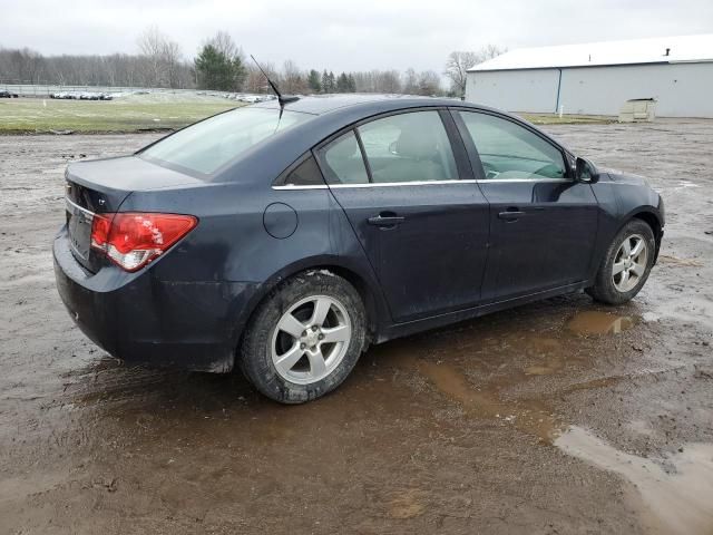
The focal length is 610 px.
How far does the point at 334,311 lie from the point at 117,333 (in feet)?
3.79

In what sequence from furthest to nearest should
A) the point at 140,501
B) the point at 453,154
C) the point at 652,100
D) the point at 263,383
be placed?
the point at 652,100 → the point at 453,154 → the point at 263,383 → the point at 140,501

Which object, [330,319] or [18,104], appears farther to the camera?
[18,104]

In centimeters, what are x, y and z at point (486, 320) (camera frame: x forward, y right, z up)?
(475, 102, -41)

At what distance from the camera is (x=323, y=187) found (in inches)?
131

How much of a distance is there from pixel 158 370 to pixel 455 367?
6.17 ft

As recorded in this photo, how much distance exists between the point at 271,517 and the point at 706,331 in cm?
367

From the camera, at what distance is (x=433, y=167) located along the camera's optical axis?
150 inches

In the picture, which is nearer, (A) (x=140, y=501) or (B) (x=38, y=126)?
(A) (x=140, y=501)

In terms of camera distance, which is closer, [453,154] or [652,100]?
[453,154]

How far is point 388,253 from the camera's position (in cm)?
352

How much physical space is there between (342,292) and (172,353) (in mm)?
966

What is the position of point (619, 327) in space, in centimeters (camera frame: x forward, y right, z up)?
(466, 202, -46)

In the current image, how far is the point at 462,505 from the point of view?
263 cm

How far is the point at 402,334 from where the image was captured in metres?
3.78

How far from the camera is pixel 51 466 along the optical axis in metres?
2.83

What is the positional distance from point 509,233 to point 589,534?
2039 millimetres

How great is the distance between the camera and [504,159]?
13.8ft

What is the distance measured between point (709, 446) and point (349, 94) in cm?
297

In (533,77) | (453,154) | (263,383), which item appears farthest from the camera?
(533,77)

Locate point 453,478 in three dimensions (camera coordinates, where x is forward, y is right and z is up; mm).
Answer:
(2811, 451, -977)

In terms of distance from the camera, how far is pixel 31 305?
15.7 ft

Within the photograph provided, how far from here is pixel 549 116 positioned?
52500 millimetres
